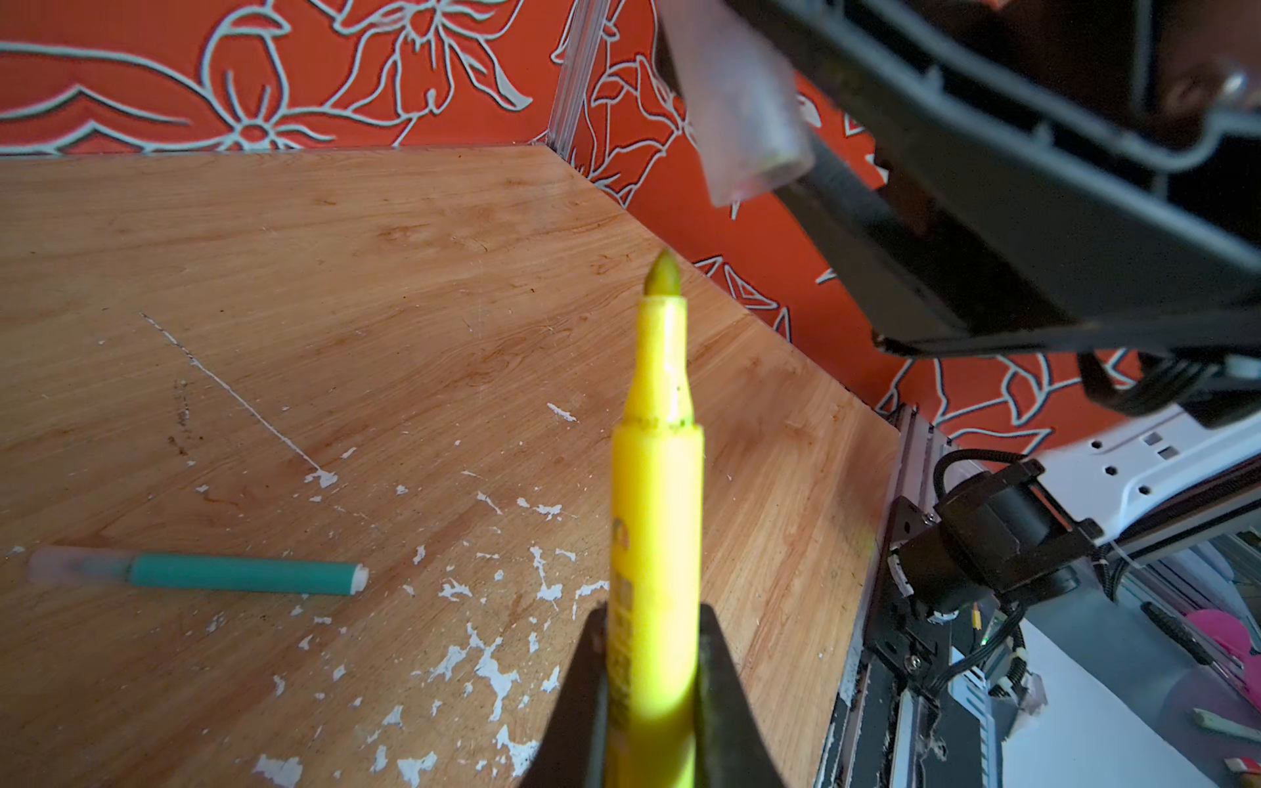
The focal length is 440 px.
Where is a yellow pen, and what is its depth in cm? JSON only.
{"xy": [659, 438], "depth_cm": 6.7}
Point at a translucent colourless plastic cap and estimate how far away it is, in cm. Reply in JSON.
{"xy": [737, 77], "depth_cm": 6.1}
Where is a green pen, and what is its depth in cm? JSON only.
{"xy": [217, 572], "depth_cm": 22.2}
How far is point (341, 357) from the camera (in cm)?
34.2
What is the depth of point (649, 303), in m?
0.07
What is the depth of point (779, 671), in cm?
31.6
